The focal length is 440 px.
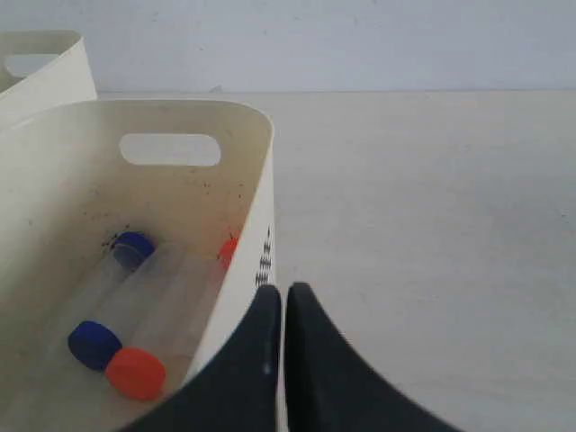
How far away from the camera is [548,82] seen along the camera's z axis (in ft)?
2.06

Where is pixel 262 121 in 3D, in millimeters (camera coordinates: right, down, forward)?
(-15, -48, 277)

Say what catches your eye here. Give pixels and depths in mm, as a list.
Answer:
- orange cap [136,373]: 268 mm

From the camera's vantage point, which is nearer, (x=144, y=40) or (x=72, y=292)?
(x=72, y=292)

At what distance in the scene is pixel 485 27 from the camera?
593 mm

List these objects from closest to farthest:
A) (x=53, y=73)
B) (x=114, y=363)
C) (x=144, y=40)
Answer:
(x=114, y=363) < (x=53, y=73) < (x=144, y=40)

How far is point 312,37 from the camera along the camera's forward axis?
628mm

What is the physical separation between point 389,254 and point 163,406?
33.0 centimetres

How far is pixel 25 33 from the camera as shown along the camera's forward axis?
49.3 cm

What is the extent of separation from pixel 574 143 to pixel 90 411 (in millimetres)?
542

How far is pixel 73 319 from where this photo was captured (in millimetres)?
328

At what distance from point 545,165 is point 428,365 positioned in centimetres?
29.8

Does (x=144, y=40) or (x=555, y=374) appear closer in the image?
(x=555, y=374)

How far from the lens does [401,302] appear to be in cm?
33.5

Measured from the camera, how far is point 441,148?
51.6 cm

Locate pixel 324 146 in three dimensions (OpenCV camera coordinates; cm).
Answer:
(4.5, -6.3, 53.5)

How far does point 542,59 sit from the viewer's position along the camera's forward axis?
61.0cm

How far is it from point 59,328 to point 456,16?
0.57 m
